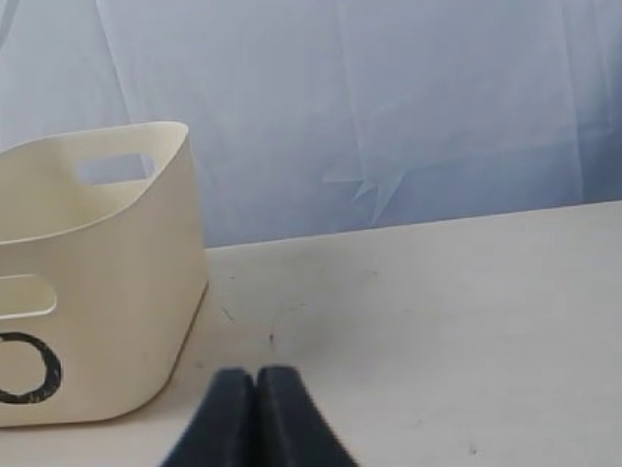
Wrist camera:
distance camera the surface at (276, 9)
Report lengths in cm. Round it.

76 cm.

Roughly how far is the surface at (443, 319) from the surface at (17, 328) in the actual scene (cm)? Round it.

30 cm.

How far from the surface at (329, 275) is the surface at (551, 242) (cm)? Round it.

19 cm.

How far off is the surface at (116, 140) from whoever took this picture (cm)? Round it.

64 cm.

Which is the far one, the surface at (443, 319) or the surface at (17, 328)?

The surface at (443, 319).

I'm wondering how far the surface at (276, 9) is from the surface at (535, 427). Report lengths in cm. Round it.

50 cm.

